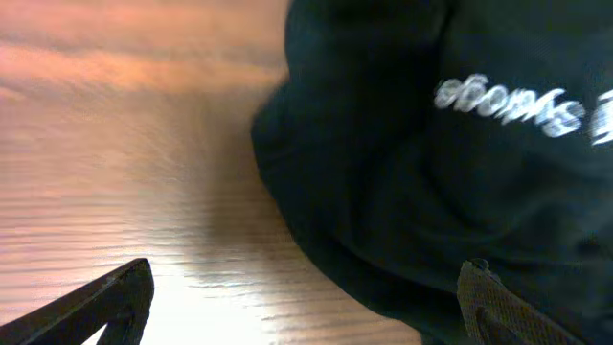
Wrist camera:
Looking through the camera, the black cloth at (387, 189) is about 137 mm away.
